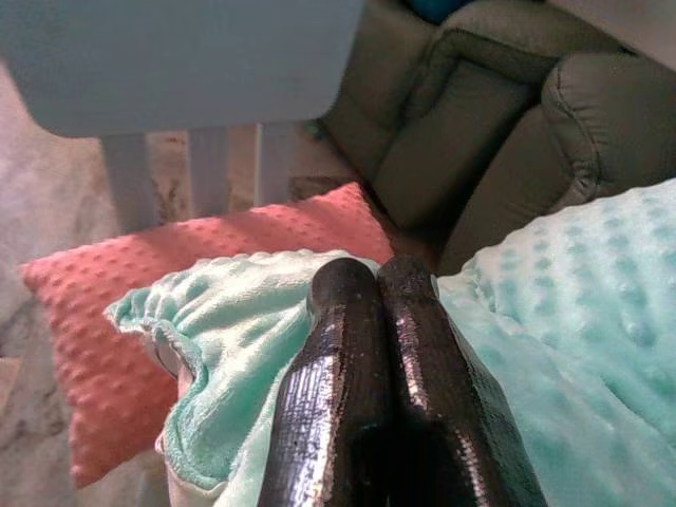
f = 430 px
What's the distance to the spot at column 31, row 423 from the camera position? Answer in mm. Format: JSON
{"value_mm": 684}
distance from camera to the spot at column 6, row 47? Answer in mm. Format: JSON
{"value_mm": 358}
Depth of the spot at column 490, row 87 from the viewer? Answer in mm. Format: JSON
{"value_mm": 785}
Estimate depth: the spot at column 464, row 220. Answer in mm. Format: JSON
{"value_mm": 894}
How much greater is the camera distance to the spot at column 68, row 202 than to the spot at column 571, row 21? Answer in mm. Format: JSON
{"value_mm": 153}
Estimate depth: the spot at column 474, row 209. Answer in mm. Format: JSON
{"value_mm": 869}
